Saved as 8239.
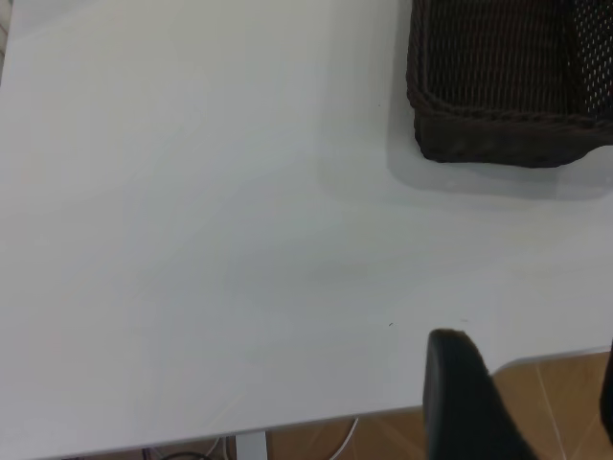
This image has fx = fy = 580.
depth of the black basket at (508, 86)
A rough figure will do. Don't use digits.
fifty-six centimetres
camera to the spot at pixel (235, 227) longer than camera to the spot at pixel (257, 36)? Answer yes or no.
no
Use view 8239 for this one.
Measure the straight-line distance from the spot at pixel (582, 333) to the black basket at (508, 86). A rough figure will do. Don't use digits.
twenty-four centimetres
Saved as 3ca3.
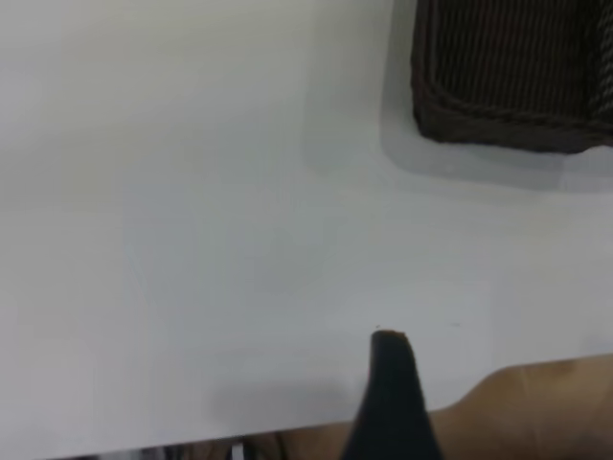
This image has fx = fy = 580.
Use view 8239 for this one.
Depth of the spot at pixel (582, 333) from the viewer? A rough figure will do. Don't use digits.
forty-seven centimetres
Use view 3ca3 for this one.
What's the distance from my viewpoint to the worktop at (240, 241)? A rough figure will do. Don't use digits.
forty-seven centimetres
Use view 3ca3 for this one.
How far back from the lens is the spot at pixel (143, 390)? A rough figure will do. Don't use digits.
forty-five centimetres
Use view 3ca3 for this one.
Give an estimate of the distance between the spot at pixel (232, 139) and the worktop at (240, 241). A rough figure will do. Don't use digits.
nine centimetres
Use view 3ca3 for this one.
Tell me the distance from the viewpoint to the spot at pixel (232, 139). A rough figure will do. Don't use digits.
forty-nine centimetres
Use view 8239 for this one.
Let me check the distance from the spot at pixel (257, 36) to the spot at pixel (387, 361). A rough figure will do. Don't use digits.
thirty-six centimetres
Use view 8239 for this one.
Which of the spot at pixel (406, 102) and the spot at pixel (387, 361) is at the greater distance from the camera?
the spot at pixel (406, 102)
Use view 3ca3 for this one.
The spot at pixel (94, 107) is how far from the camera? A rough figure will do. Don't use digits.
fifty centimetres
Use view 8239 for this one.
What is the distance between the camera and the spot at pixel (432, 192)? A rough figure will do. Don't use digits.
fifty-three centimetres
